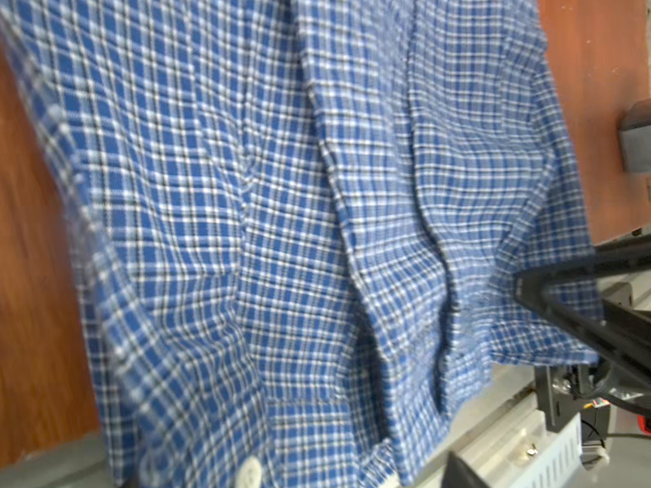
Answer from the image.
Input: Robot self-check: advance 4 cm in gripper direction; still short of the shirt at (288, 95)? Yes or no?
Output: yes
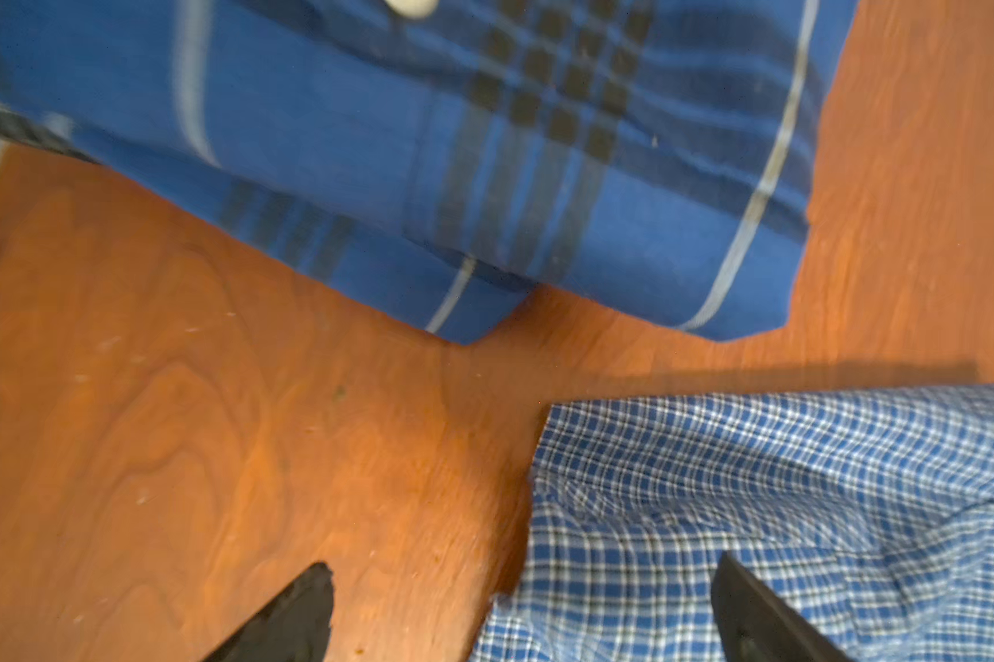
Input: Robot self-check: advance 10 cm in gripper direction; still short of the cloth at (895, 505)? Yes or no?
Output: no
